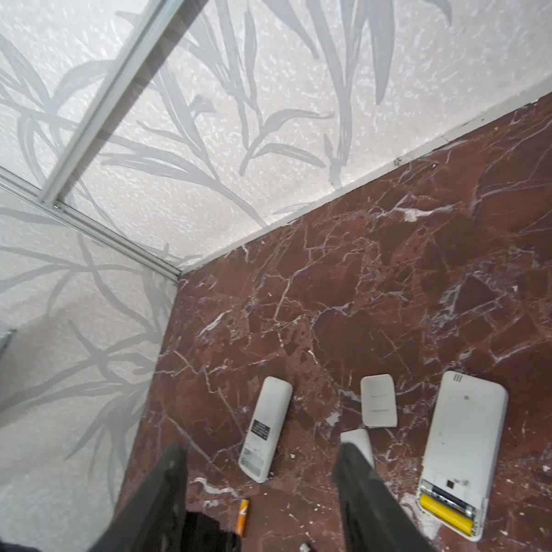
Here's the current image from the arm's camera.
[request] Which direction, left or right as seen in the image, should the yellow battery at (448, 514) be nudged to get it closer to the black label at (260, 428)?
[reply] left
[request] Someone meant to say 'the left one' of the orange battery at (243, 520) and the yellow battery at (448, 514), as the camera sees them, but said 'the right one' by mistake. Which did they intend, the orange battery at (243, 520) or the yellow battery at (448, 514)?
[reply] the orange battery
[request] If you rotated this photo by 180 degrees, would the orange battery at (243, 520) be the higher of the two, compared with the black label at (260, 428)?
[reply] yes
